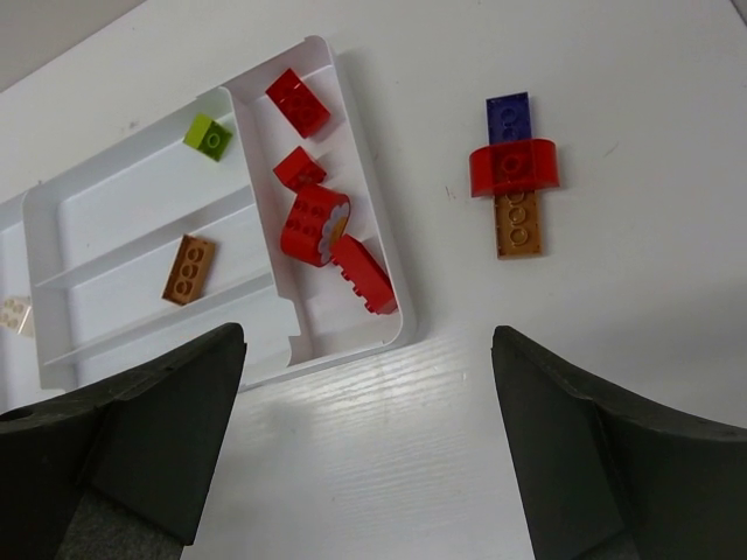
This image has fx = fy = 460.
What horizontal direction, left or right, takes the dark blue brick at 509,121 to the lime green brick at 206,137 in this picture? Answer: Left
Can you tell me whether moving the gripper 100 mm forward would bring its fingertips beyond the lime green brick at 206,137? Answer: No
